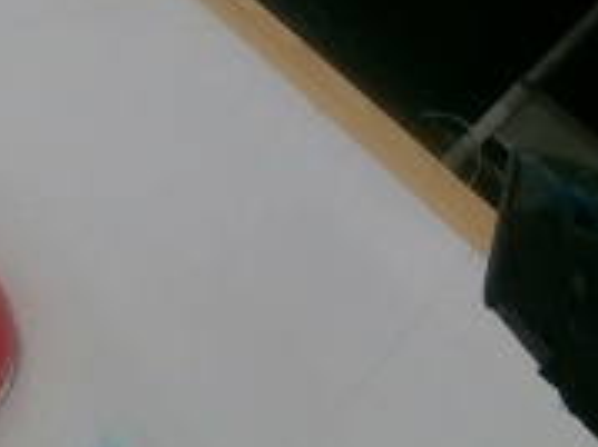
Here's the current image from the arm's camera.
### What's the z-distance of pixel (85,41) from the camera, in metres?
Roughly 0.370 m from the viewpoint.

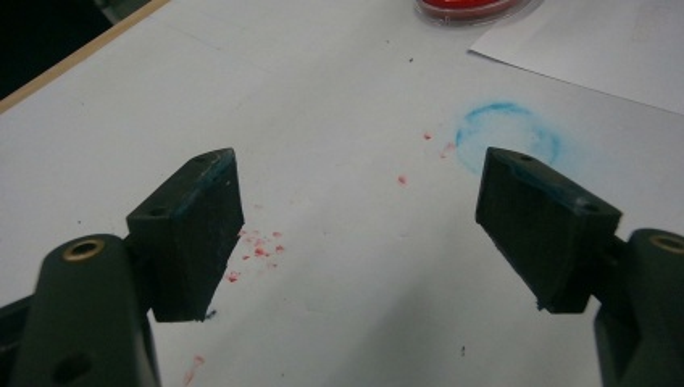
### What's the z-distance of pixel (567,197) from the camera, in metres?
Roughly 0.079 m from the viewpoint.

